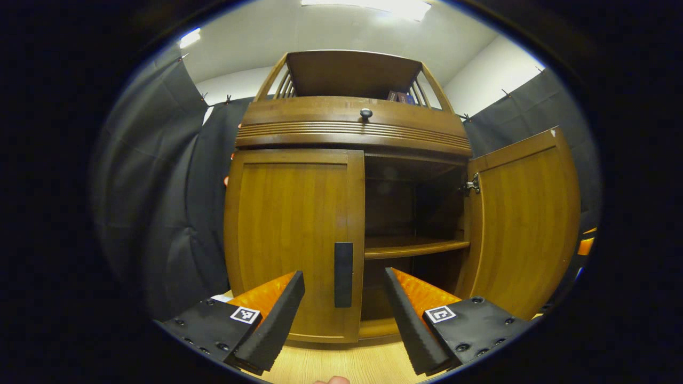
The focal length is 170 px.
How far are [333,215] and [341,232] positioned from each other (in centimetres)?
4.0

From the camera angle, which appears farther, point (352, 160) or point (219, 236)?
point (219, 236)

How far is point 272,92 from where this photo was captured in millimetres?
1006

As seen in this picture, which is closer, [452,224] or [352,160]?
[352,160]

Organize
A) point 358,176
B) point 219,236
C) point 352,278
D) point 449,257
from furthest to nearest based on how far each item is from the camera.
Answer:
point 219,236
point 449,257
point 358,176
point 352,278

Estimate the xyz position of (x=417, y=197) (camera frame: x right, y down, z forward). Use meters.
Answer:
(0.317, 0.012, 0.657)

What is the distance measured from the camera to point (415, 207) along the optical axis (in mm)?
670

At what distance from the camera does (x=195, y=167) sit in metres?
0.720

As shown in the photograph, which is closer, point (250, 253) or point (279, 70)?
point (250, 253)

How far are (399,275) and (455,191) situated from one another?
396 millimetres

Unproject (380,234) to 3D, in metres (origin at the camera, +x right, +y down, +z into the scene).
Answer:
(0.163, 0.182, 0.664)

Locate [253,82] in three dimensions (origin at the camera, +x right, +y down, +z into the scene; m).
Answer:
(-0.873, -1.279, 1.178)

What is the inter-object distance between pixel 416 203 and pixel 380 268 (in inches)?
13.38

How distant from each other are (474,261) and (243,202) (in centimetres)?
53.5

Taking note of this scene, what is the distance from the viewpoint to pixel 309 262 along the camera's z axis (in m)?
0.290

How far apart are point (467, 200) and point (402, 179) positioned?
0.995 feet

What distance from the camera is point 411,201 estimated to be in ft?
2.231

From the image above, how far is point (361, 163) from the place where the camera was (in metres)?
0.328

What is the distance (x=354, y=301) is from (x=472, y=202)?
0.369m

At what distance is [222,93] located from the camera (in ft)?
3.695

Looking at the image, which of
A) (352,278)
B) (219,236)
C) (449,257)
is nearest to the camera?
(352,278)

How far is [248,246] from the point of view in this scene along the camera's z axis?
11.21 inches

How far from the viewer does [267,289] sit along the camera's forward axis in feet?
0.332
